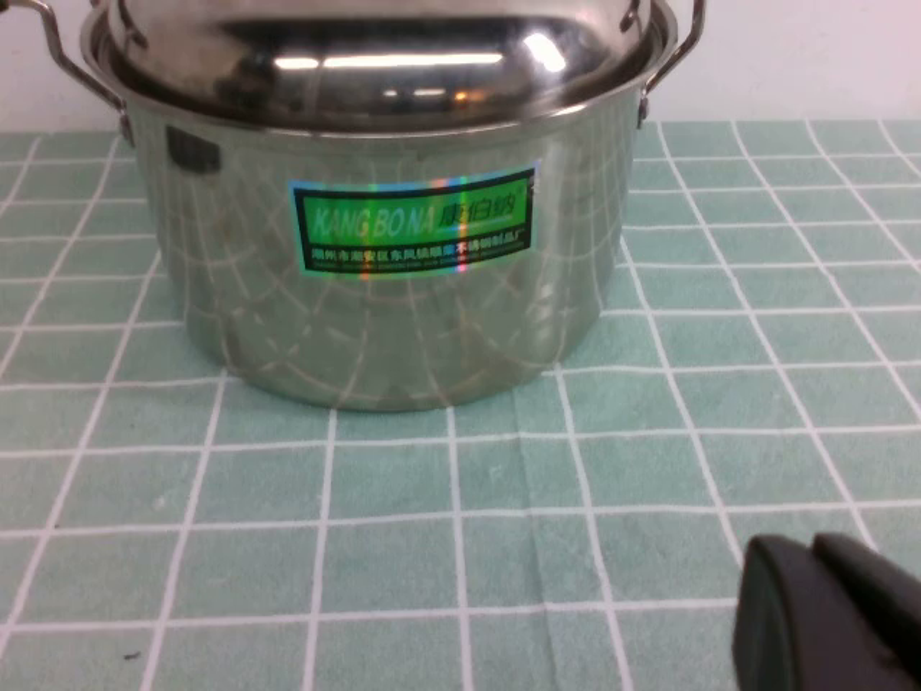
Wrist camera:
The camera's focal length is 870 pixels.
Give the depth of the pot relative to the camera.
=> 30.6 centimeters
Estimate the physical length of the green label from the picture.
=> 8.4 centimeters
